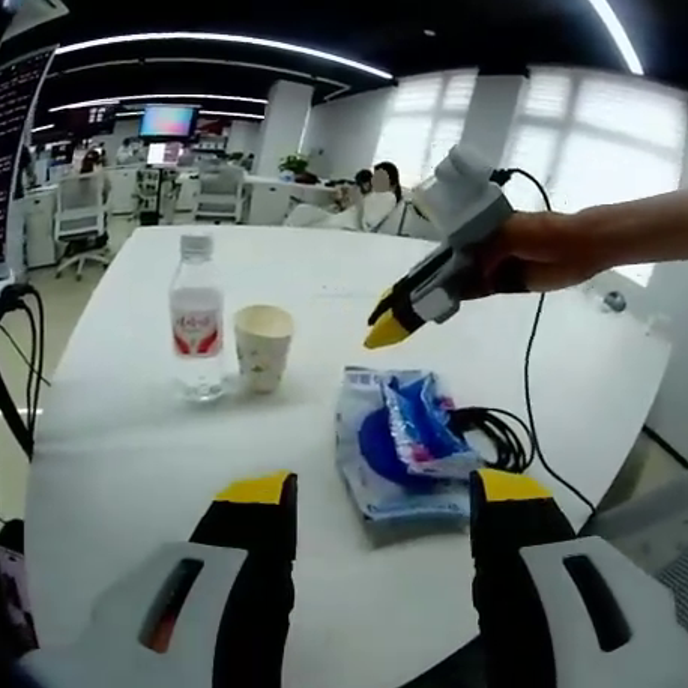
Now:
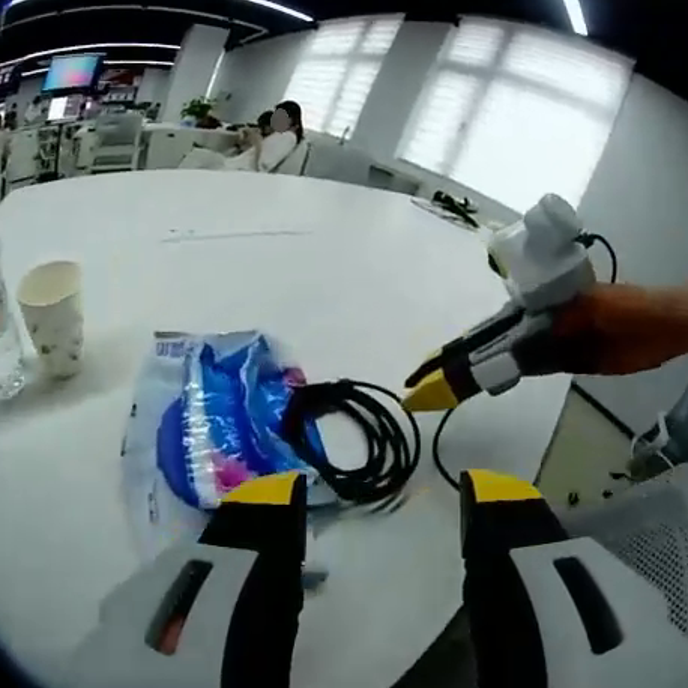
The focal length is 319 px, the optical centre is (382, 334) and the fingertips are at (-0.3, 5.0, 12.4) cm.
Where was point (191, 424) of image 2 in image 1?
[394, 424]
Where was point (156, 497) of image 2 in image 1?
[364, 472]
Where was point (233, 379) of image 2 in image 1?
[413, 400]
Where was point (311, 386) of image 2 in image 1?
[458, 410]
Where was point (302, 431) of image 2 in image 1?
[462, 438]
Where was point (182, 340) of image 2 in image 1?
[368, 373]
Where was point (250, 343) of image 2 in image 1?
[422, 377]
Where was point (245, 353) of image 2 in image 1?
[421, 384]
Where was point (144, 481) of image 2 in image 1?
[355, 461]
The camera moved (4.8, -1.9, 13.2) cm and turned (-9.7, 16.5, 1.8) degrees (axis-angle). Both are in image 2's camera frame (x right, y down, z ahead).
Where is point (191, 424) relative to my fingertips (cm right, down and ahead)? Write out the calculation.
In image 1: (394, 424)
Lens distortion: too large to triangulate
Depth by eye ≈ 17.1 cm
Right of the camera ≈ -12.2 cm
Down from the camera ≈ 5.7 cm
From the fingertips = (right, down, depth) - fingertips = (-12.2, 5.7, 17.1) - (-0.3, 5.0, 12.4) = (-11.9, 0.7, 4.7) cm
Between the fingers? no
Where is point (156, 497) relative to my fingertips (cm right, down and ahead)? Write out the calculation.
In image 1: (364, 472)
Lens distortion: too large to triangulate
Depth by eye ≈ 14.1 cm
Right of the camera ≈ -14.1 cm
Down from the camera ≈ 10.2 cm
From the fingertips = (right, down, depth) - fingertips = (-14.1, 10.2, 14.1) - (-0.3, 5.0, 12.4) = (-13.8, 5.2, 1.7) cm
Between the fingers? no
